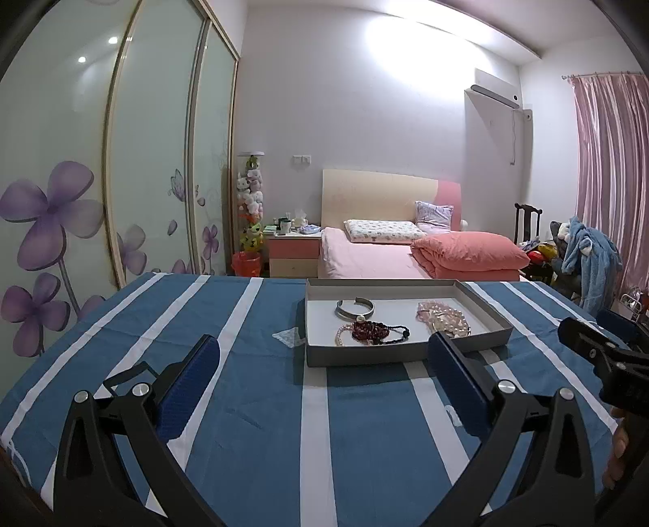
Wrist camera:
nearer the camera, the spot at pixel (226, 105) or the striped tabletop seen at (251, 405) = The striped tabletop seen at (251, 405)
